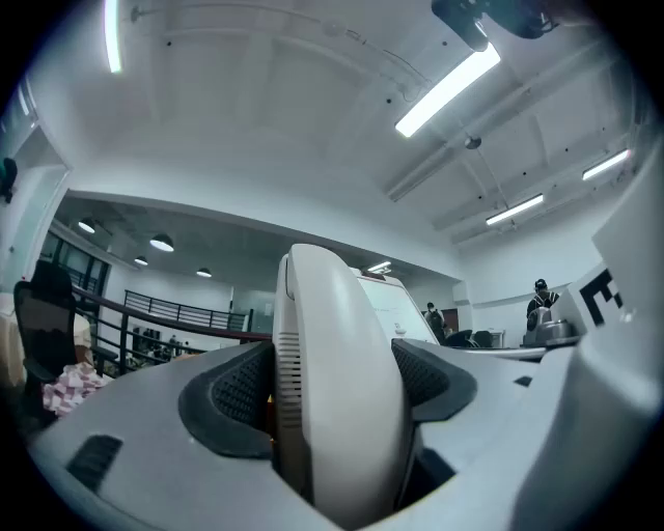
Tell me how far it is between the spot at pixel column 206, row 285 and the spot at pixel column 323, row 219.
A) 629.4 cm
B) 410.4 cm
A
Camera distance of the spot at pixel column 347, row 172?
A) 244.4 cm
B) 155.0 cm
A
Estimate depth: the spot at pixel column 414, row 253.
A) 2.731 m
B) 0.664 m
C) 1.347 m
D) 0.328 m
A
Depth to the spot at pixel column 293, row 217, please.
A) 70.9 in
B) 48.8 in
A
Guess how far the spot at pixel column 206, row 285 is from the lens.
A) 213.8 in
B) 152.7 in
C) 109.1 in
A
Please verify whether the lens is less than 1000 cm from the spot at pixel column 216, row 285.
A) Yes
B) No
A
